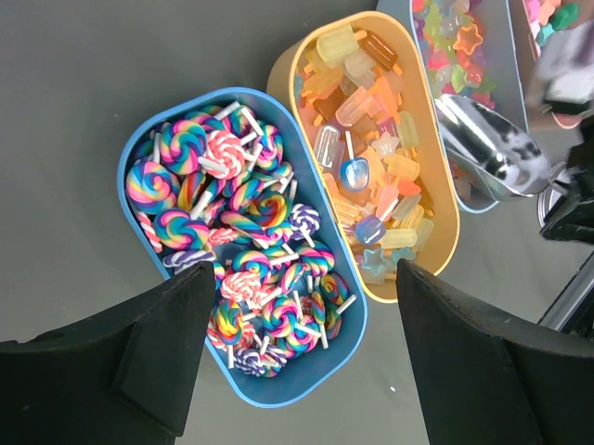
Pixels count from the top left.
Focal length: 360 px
how far forward must the claw go to be level with the light blue tray at pixel [504, 96]
0.212 m.
L/R offset to the light blue tray at pixel [504, 96] from the tips?
Right 0.177 m.
